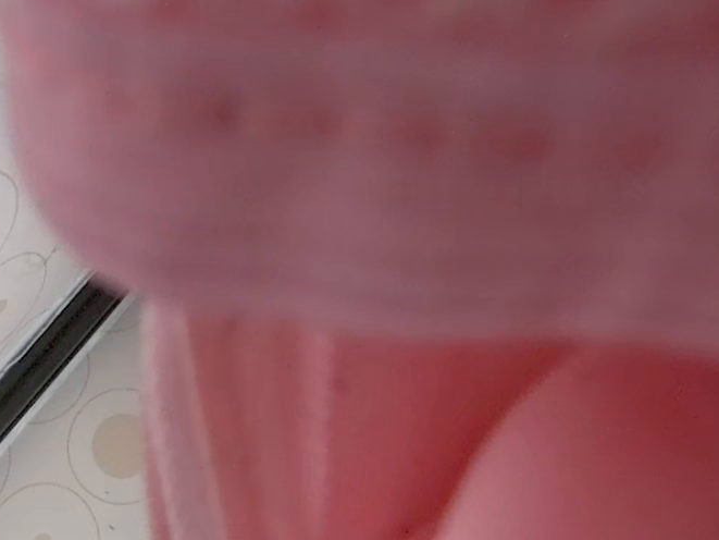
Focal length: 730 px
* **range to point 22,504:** 58.0 centimeters
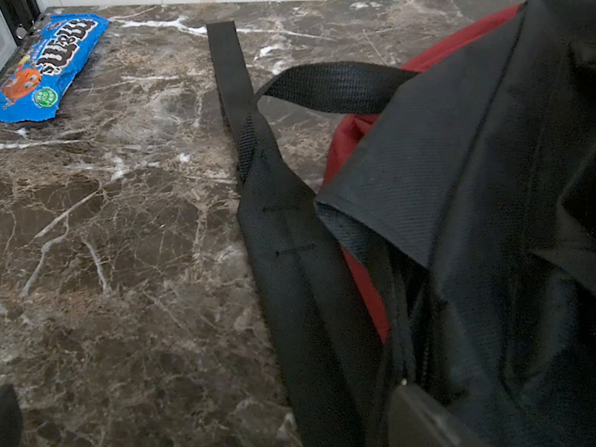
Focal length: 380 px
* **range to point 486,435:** 12.9 centimeters
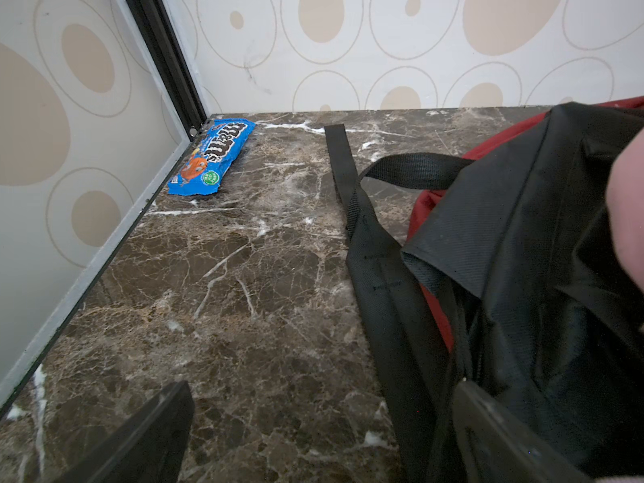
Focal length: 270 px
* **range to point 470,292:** 13.4 centimeters
